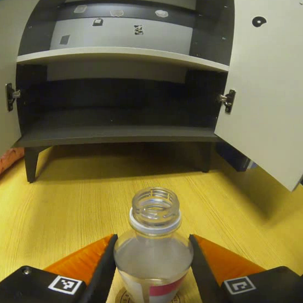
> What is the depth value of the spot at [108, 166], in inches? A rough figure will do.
around 16 inches
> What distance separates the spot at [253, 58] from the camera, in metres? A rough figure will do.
around 0.25 metres
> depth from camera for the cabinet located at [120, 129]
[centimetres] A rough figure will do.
around 35 centimetres
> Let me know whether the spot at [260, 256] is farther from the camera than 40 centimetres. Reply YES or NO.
NO
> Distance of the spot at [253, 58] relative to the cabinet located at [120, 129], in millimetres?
around 315 millimetres
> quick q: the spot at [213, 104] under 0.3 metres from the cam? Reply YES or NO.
NO
